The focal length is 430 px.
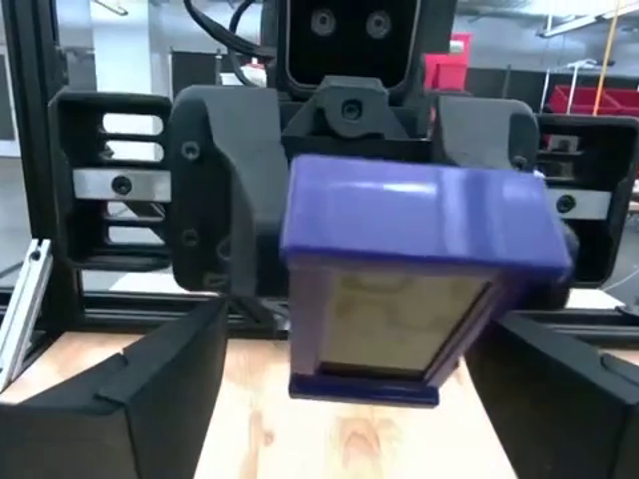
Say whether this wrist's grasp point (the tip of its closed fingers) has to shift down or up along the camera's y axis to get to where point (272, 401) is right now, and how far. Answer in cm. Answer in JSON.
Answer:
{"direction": "down", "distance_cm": 12.1}

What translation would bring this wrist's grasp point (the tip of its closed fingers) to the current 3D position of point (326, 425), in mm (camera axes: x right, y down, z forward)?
(0, 131, 239)

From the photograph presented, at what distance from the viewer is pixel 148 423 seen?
63 millimetres

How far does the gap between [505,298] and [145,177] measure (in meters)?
0.117

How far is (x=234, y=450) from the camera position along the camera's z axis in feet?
1.029

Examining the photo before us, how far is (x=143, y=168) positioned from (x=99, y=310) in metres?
0.401

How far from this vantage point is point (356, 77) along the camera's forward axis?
0.156 m

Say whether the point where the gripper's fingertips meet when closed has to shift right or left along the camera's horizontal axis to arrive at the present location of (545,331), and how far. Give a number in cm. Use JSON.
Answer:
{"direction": "right", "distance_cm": 3.9}

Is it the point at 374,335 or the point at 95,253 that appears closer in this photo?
the point at 374,335

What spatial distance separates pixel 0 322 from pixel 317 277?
0.523 metres

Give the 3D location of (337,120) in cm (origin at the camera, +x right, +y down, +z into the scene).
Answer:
(0.6, -3.8, 14.0)

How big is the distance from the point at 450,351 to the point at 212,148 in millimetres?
80

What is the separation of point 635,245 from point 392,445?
157.52 inches

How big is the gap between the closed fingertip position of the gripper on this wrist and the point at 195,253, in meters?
0.048

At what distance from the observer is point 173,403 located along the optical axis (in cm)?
7.2

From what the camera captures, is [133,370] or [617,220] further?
[617,220]

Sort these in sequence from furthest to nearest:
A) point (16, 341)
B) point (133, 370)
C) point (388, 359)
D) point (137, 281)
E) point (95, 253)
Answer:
point (137, 281), point (16, 341), point (95, 253), point (388, 359), point (133, 370)

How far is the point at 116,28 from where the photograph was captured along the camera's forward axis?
171.02 inches

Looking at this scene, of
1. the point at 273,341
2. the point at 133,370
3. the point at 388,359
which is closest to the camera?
the point at 133,370

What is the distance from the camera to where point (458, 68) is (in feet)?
6.436

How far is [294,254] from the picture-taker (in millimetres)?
60

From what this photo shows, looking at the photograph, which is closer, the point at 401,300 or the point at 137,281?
the point at 401,300

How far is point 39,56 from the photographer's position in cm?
39.0

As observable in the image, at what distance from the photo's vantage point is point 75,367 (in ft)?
1.301

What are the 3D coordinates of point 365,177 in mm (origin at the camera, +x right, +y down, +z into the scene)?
(7, -9, 63)

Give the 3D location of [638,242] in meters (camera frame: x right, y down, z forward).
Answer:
(2.546, 0.028, 3.552)

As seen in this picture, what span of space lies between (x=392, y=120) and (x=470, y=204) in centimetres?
8.6
